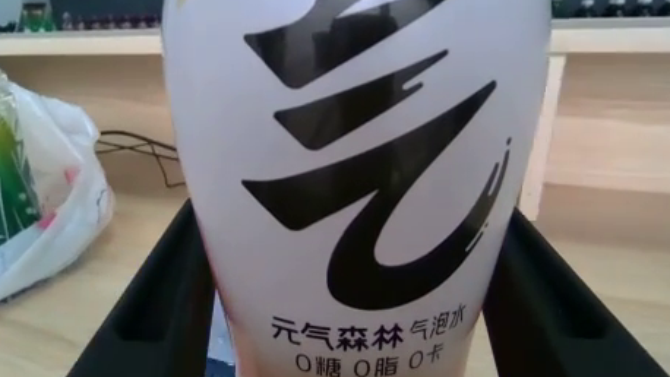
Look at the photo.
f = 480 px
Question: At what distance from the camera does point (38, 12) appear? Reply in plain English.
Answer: Approximately 1.712 m.

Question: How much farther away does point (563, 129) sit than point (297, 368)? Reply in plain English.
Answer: Point (563, 129) is 0.412 m farther back.

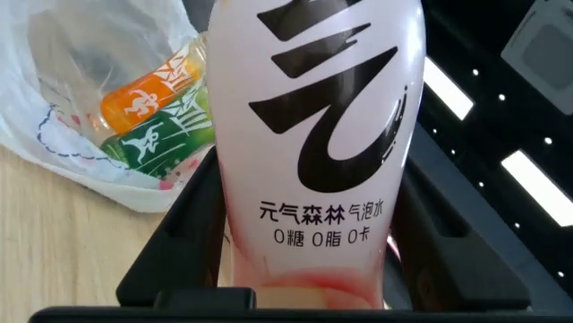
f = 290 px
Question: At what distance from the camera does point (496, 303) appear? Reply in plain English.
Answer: Approximately 0.062 m.

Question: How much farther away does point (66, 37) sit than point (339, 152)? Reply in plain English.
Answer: Point (66, 37) is 0.278 m farther back.

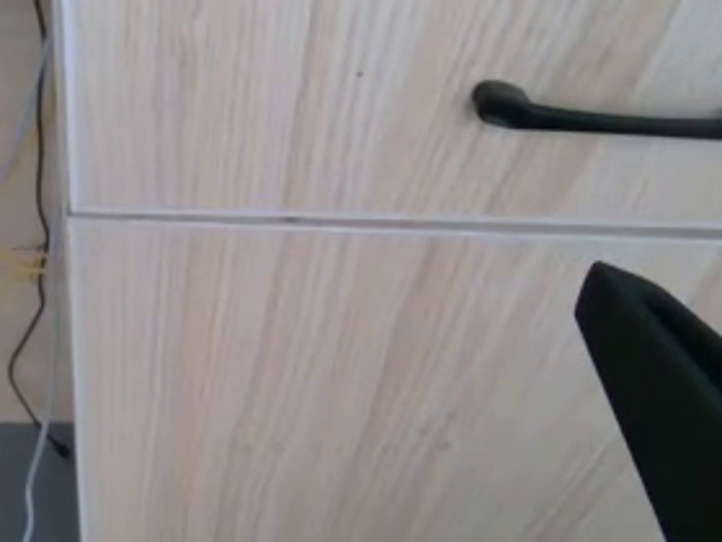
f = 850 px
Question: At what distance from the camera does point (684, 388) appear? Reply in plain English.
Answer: Approximately 0.111 m.

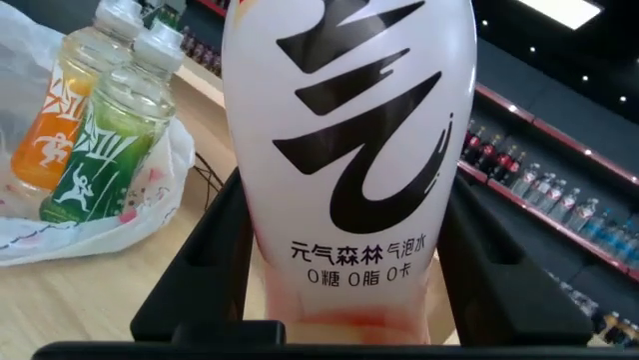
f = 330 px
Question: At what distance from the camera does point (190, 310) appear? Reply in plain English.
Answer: Approximately 0.067 m.

